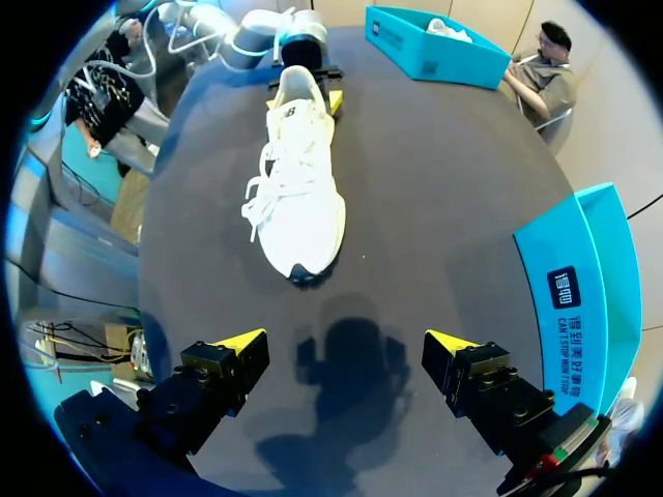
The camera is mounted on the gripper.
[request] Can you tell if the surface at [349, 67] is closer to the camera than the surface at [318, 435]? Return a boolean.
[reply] false
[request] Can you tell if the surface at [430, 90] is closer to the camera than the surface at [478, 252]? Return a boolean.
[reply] false
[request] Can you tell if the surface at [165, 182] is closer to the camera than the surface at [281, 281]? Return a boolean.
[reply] false
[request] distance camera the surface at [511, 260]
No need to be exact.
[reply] 26 centimeters
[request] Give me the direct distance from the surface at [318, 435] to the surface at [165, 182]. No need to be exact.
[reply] 52 centimeters
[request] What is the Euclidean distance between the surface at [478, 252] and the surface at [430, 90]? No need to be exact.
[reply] 38 centimeters
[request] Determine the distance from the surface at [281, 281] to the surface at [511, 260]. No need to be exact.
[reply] 33 centimeters
